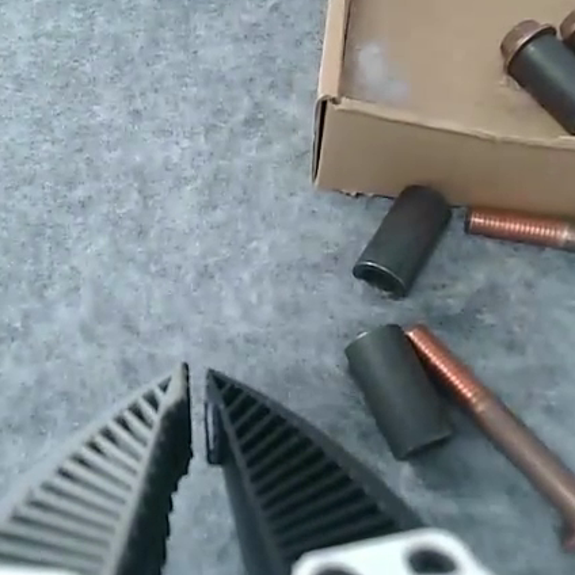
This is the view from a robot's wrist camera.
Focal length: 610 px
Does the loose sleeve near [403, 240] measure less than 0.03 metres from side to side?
Yes
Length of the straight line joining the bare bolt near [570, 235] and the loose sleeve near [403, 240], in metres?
Just about 0.052 metres.
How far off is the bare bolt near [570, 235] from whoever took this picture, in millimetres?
Roughly 184 millimetres from the viewpoint.
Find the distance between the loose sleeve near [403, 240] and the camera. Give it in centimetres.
17.6 centimetres.
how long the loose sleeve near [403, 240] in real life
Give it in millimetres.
35 millimetres, roughly.
